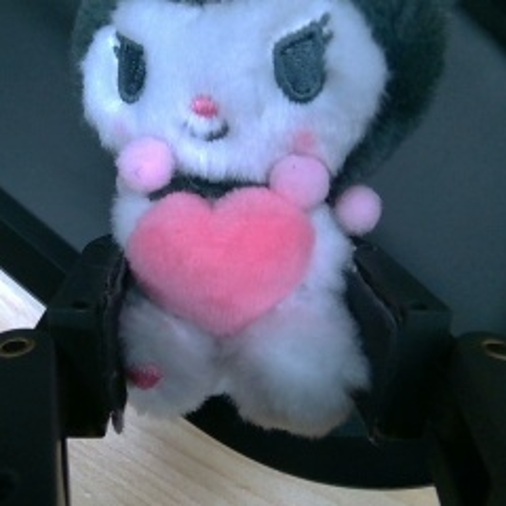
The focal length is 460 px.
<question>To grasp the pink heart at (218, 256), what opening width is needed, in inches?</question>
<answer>0.9 in.</answer>
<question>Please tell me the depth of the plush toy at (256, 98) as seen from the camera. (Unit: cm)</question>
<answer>6.4 cm.</answer>
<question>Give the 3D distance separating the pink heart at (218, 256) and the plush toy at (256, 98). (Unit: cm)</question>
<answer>2.3 cm.</answer>
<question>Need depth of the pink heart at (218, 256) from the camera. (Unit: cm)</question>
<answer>6.3 cm.</answer>
